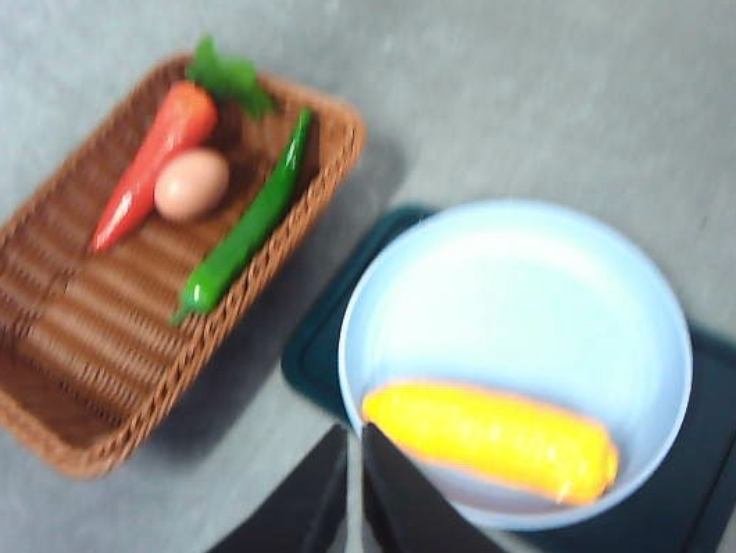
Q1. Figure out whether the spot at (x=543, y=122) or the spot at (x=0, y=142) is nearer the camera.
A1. spot at (x=543, y=122)

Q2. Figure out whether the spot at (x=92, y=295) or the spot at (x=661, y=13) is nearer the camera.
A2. spot at (x=92, y=295)

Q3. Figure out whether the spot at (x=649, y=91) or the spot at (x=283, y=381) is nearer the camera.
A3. spot at (x=283, y=381)

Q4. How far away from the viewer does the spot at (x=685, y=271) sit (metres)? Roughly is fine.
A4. 0.42

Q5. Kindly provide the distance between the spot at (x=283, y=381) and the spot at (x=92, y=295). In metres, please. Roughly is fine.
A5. 0.17

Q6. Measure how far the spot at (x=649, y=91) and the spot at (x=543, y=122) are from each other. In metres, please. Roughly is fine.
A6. 0.08

